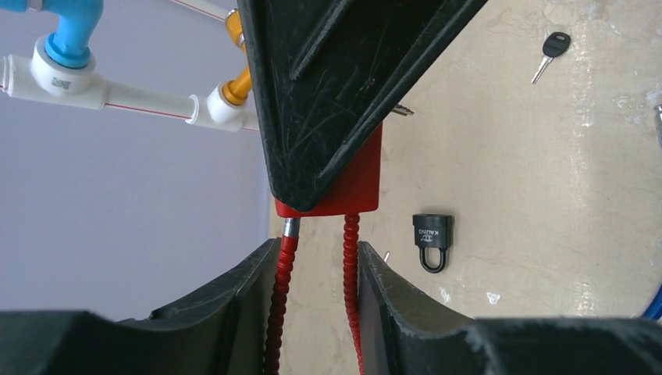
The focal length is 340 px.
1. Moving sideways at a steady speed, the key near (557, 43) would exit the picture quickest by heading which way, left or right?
Right
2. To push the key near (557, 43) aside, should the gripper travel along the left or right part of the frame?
Right
